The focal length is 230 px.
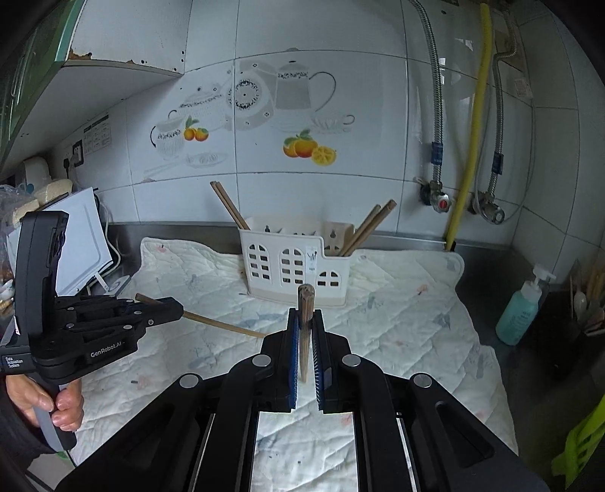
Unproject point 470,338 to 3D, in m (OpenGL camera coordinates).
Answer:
(0.303, -0.144, -0.318)

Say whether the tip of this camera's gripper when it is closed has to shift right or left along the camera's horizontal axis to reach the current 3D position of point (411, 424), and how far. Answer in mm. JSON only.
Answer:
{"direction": "right", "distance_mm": 34}

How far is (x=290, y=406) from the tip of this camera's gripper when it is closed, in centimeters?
6.3

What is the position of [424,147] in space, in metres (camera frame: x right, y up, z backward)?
(0.231, 0.208, -0.359)

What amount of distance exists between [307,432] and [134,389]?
10.10 inches

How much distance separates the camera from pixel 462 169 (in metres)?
0.360

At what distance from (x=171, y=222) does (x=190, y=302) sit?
0.223m

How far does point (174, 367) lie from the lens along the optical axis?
0.287 meters

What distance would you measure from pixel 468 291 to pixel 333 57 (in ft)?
1.885

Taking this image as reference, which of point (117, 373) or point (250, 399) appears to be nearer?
point (250, 399)

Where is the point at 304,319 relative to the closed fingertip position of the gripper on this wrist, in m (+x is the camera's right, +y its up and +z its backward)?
(0.001, 0.005, 0.013)

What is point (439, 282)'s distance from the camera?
1.459ft

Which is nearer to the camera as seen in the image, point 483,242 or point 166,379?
point 166,379

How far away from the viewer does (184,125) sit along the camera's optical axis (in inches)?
15.81

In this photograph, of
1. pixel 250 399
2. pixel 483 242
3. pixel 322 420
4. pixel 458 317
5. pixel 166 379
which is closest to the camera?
pixel 250 399

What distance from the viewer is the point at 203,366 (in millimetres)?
296

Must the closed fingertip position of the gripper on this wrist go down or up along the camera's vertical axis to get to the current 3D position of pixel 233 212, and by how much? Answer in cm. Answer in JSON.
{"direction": "up", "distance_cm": 10.9}

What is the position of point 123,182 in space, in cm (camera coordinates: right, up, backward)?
(-49.9, 20.9, -48.9)

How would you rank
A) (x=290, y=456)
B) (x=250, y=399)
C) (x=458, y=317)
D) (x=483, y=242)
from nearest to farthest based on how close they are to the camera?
(x=250, y=399)
(x=290, y=456)
(x=458, y=317)
(x=483, y=242)

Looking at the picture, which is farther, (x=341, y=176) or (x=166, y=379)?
(x=341, y=176)

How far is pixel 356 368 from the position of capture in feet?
0.243

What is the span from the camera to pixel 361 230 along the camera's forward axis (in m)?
0.320

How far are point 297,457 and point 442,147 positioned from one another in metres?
0.501

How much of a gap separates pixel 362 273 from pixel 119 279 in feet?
1.926

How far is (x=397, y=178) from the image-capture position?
400mm

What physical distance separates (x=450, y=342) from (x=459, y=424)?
14.17 inches

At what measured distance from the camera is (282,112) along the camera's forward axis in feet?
1.221
